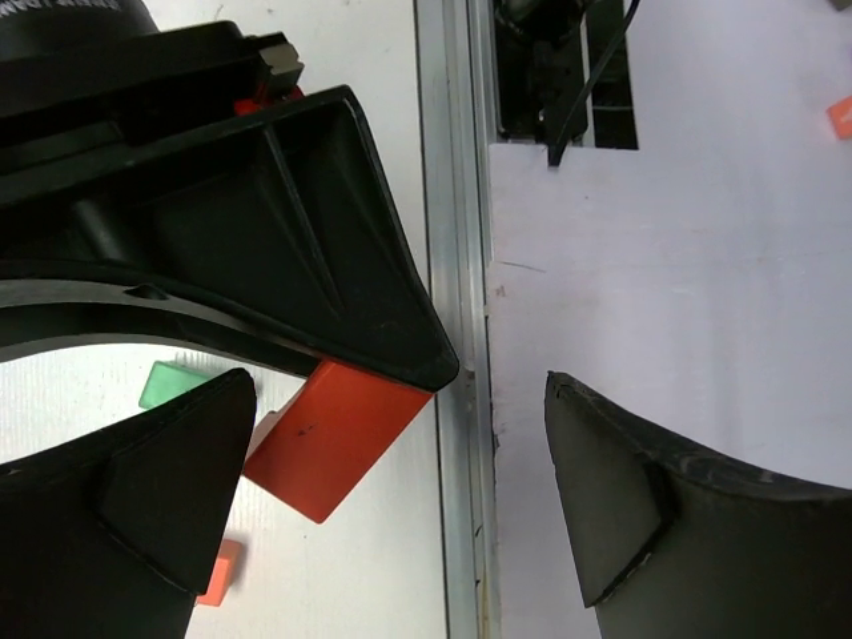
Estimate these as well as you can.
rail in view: Yes
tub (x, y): Can't see any tub
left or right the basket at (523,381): Basket not visible
